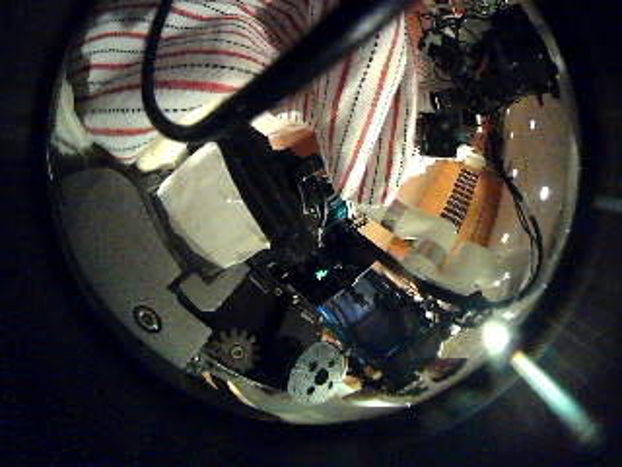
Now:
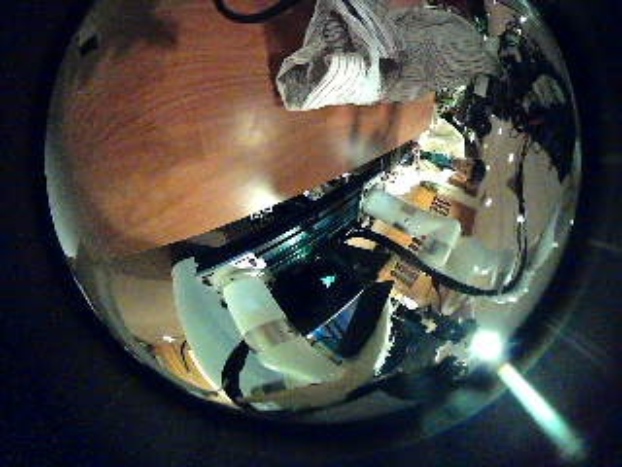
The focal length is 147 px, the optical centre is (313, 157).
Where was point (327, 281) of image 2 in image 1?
[319, 275]
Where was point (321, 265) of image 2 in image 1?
[314, 260]
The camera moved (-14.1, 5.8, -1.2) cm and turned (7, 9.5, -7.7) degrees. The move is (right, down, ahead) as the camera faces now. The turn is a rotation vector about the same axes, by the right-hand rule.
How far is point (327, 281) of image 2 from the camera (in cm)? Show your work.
In image 1: (319, 275)
Lens distortion: too large to triangulate
Estimated depth: about 36.0 cm
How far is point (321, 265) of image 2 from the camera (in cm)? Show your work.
In image 1: (314, 260)
Lens distortion: too large to triangulate
Estimated depth: about 39.7 cm
